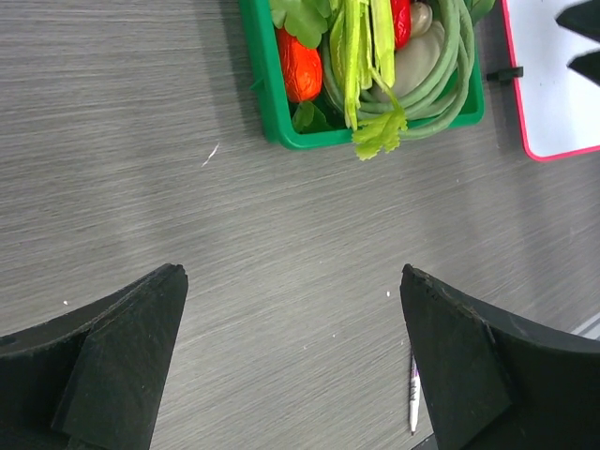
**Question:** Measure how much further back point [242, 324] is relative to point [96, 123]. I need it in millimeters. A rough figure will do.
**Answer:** 54

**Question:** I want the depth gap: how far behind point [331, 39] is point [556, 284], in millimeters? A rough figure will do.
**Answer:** 264

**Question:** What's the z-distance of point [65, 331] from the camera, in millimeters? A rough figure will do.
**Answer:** 79

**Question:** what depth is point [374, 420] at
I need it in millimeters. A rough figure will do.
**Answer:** 403

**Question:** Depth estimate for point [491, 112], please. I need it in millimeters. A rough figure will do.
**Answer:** 493

